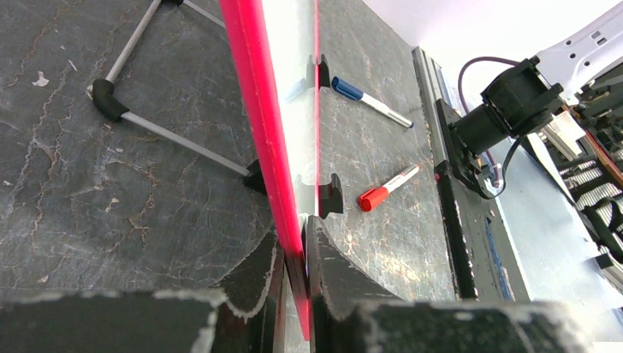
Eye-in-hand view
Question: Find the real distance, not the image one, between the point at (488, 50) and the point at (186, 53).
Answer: 732 millimetres

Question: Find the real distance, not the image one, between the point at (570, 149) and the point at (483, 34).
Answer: 949 millimetres

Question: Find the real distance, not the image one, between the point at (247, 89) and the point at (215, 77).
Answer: 232 millimetres

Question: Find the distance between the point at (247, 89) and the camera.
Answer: 70 millimetres

